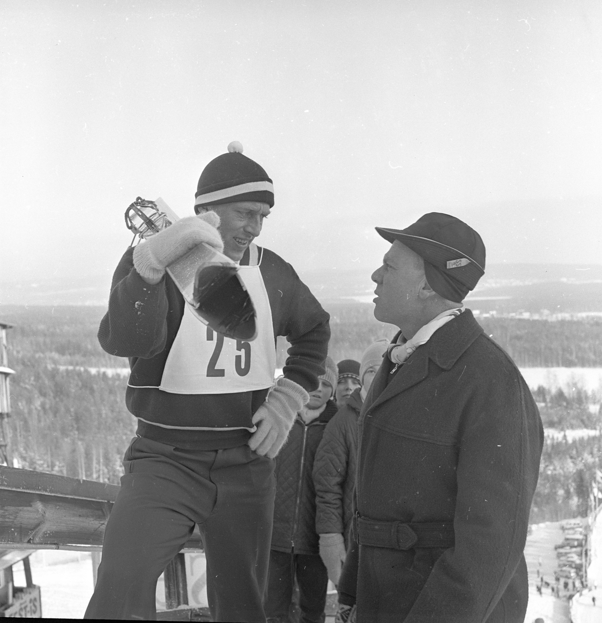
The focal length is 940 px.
> would the white competition bib at (221, 352) be more than 0.2 m across
(yes/no)
Yes
> would the peaked winter cap at (443, 253) be more than 0.15 m across
(yes/no)
Yes
> would the striped knit cap at (233, 180) be more than 0.1 m across
(yes/no)
Yes
> What is the depth value of the white knitted mitten at (175, 243)? Measure in meters. Answer in a sentence.
From where the picture was taken, the white knitted mitten at (175, 243) is about 2.20 m away.
> Which is further off, the peaked winter cap at (443, 253) or the striped knit cap at (233, 180)? Answer in a sentence.
Measured from the camera, the farther of the peaked winter cap at (443, 253) and the striped knit cap at (233, 180) is the striped knit cap.
> Which of the white scarf at (420, 336) or the white competition bib at (221, 352) is the shorter distance from the camera? Answer in a sentence.
Weighing the white scarf at (420, 336) against the white competition bib at (221, 352) for camera distance, the nearer is the white scarf.
